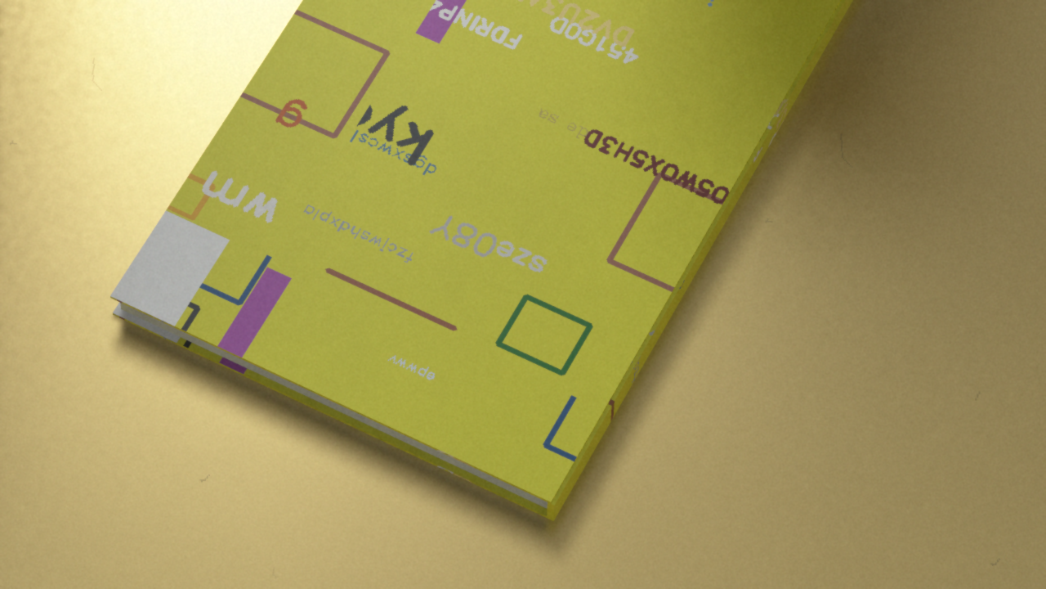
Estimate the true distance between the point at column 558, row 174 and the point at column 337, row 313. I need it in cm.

7.3 centimetres

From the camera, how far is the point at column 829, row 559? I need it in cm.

111.9 centimetres

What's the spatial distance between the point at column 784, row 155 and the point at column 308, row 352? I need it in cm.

14.5 centimetres

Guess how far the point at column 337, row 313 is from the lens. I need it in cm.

114.2 centimetres

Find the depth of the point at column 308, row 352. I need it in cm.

113.6 centimetres

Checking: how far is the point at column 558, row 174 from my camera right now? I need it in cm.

116.4 centimetres

